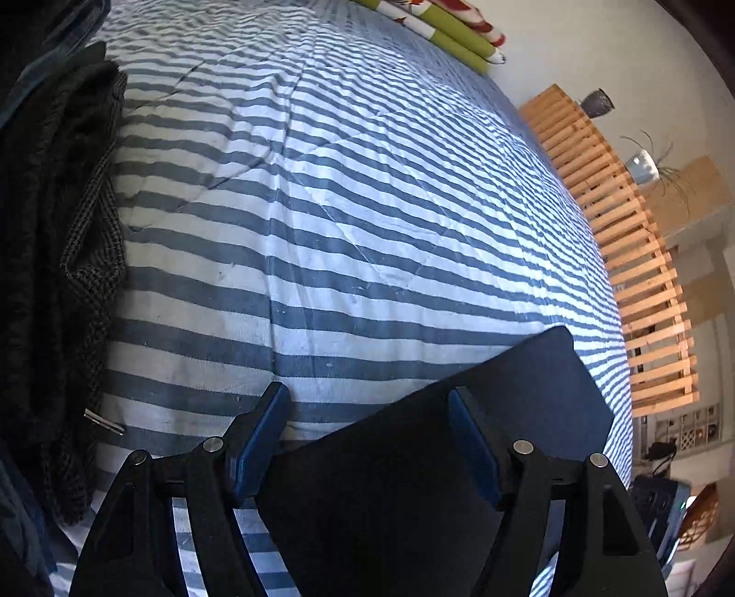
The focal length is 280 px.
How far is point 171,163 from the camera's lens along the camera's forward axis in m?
0.11

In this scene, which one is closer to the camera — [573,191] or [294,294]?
[294,294]

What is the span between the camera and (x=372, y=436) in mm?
124

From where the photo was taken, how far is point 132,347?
83 millimetres

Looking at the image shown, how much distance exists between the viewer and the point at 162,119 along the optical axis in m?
0.11

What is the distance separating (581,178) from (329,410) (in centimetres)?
135.5

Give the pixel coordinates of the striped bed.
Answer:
[349,220]

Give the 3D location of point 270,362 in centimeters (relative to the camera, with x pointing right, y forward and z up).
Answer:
(-4.2, 11.6, -2.2)

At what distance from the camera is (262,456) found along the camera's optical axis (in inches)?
3.12

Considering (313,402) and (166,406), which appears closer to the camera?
(166,406)

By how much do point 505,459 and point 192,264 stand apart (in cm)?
14.2

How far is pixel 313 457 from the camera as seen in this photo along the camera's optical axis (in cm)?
10.8

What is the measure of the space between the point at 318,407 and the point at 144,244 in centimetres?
11.1

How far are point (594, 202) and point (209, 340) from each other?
131.7 centimetres

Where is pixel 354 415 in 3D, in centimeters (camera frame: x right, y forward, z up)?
(-0.7, 13.1, -5.1)

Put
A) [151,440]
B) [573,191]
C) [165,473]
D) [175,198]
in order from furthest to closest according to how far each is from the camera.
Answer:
[573,191]
[175,198]
[151,440]
[165,473]

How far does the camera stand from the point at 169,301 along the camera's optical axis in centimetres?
9.7

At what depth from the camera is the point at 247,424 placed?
8.2 centimetres
